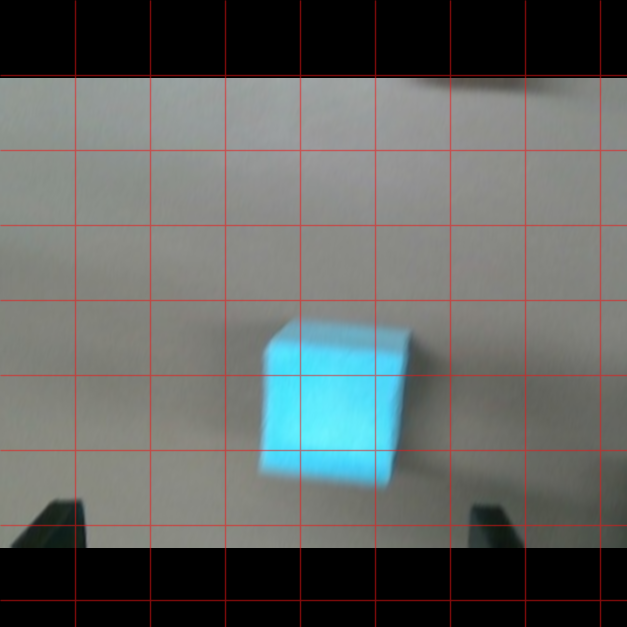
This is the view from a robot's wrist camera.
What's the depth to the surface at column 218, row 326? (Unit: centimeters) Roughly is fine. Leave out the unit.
36

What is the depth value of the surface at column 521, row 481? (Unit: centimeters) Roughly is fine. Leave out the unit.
34

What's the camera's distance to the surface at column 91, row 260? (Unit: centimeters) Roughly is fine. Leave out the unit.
37

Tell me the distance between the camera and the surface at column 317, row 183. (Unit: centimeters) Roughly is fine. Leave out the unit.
34

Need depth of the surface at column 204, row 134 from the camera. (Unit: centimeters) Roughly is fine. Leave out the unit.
35

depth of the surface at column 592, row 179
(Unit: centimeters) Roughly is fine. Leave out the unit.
31

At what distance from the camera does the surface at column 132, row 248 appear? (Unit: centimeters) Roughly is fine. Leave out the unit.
37

